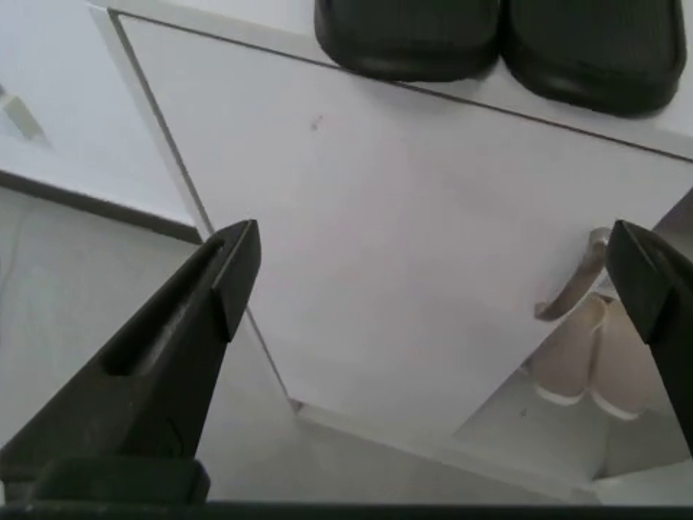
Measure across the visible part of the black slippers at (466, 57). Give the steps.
True span: about 13.8 cm
Edges: (334, 57), (685, 57)
Span in the image = 685 - 334 = 351 px
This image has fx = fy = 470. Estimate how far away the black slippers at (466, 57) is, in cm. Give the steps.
Depth = focal length * true span / span in the image = 470 * 13.8 / 351 = 18.5 cm
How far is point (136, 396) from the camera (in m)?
0.073
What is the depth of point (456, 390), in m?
0.512
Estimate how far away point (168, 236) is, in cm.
102.3
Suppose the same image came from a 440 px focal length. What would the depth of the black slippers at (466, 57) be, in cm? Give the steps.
Depth = focal length * true span / span in the image = 440 * 13.8 / 351 = 17.3 cm
